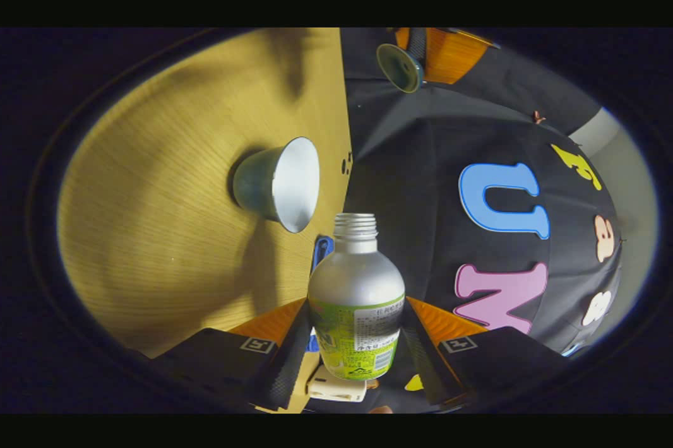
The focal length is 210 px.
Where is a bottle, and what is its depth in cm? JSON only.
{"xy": [357, 289], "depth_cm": 10.8}
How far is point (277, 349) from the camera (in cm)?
7.6
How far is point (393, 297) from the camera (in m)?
0.113
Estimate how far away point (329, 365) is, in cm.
12.7
